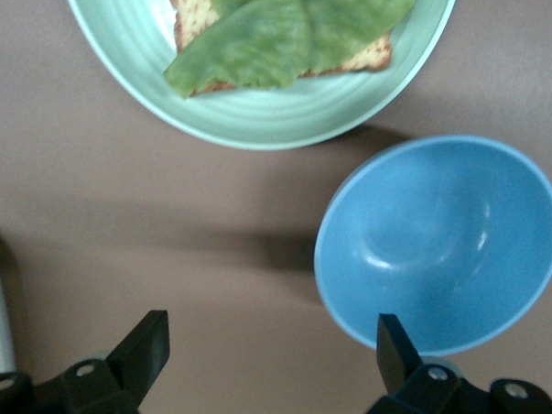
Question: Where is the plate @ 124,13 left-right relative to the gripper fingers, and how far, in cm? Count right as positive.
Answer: -8.1

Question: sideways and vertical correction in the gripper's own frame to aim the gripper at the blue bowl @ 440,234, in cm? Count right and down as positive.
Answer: +10.8, -3.1

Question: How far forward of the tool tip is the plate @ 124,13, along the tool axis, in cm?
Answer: 3.8

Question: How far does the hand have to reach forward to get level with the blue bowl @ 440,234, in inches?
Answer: 3.1

